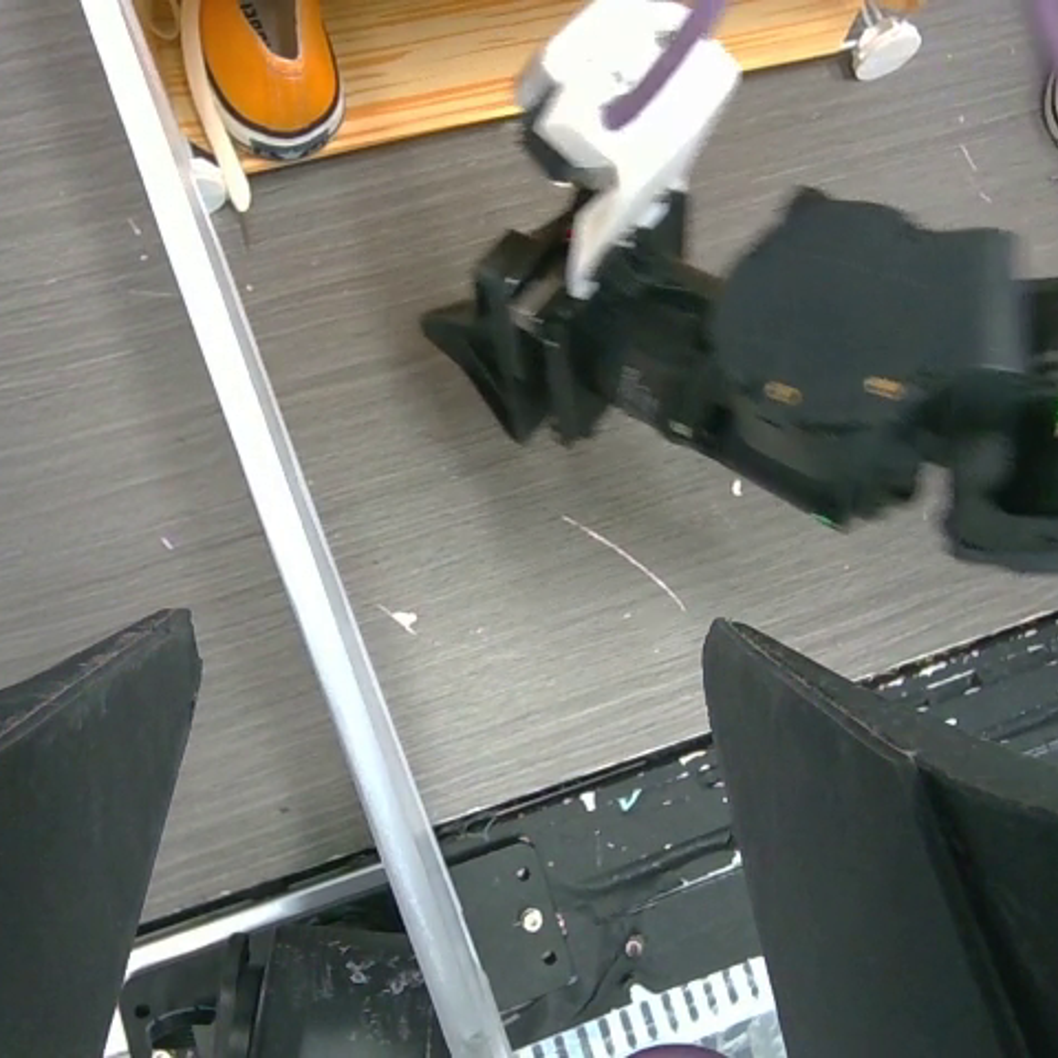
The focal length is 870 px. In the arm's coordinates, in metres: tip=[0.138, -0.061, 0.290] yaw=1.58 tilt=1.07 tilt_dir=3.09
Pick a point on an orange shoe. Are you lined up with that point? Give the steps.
Orange shoe: at (267, 54)
Where the gripper would land if lowered straight down: (386, 668)
Gap right in the image ≈ -0.064 m
Gap up in the image ≈ 0.267 m
Image right, in the arm's axes = (cos(yaw), sin(yaw)) = (cos(1.58), sin(1.58)) = (-0.009, 1.000)
Image up, in the arm's axes = (-sin(yaw), cos(yaw)) = (-1.000, -0.009)
Move = gap right · image right + gap up · image up = -0.064 · (-0.009, 1.000) + 0.267 · (-1.000, -0.009) = (-0.266, -0.066) m
New position = tip + move = (0.138, -0.061) + (-0.266, -0.066) = (-0.128, -0.127) m
Length of the move = √((-0.266)² + (-0.066)²) = 0.274 m
Lined up (within 0.02 m)? 0.274 ≥ 0.02, so no
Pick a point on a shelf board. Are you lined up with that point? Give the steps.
Shelf board: at (428, 67)
Where the gripper would land if lowered straight down: (386, 668)
Gap right in the image ≈ 0.012 m
Gap up in the image ≈ 0.319 m
Image right, in the arm's axes = (cos(yaw), sin(yaw)) = (cos(1.58), sin(1.58)) = (-0.009, 1.000)
Image up, in the arm's axes = (-sin(yaw), cos(yaw)) = (-1.000, -0.009)
Move = gap right · image right + gap up · image up = 0.012 · (-0.009, 1.000) + 0.319 · (-1.000, -0.009) = (-0.319, 0.009) m
New position = tip + move = (0.138, -0.061) + (-0.319, 0.009) = (-0.181, -0.052) m
Length of the move = √((-0.319)² + 0.009²) = 0.319 m
Lined up (within 0.02 m)? 0.319 ≥ 0.02, so no
